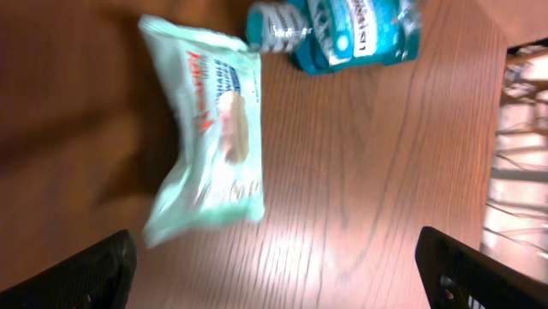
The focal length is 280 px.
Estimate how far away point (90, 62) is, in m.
0.154
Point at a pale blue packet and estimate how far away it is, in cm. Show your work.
Location: (206, 63)
Endpoints: (199, 29), (204, 227)
Apparent size = √((204 − 199)² + (227 − 29)²) = 198 px
True size ≈ 11.0 cm
Distance = focal length × true size ÷ apparent size = 280 × 11.0 ÷ 198 = 15.6 cm
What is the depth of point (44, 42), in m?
0.144
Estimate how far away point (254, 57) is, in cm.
18.7
